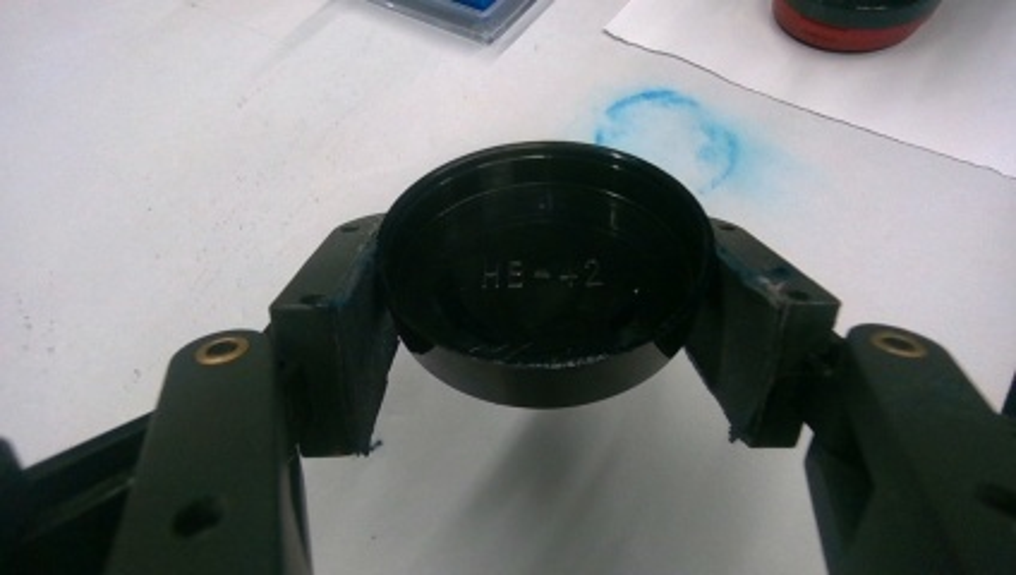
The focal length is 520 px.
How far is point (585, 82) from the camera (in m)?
0.19
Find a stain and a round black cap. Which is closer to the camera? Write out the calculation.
Stain: at (664, 128), depth ≈ 17.4 cm
Round black cap: at (545, 257), depth ≈ 10.5 cm
Compare the depths: 10.5 < 17.4
Closer: round black cap
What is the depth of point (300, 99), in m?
0.21
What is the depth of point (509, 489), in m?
0.12
